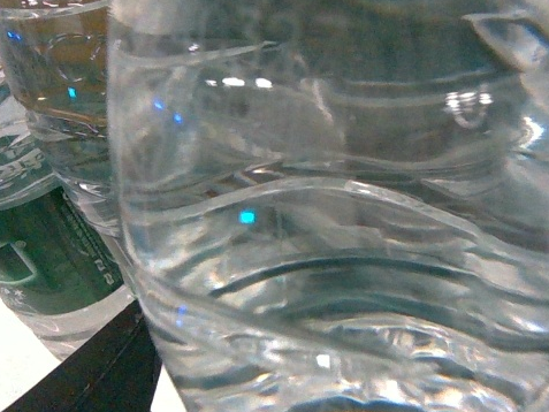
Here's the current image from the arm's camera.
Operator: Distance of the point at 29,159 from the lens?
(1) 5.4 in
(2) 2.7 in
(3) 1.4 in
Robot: (1) 5.4 in
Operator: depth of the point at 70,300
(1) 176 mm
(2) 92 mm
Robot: (1) 176 mm
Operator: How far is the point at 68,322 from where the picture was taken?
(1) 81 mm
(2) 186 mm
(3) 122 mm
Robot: (2) 186 mm
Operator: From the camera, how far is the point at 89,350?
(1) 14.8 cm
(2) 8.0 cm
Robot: (2) 8.0 cm
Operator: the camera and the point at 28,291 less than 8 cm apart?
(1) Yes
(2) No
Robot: (2) No
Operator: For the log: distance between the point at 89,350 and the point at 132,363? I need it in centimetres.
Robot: 0.8 cm
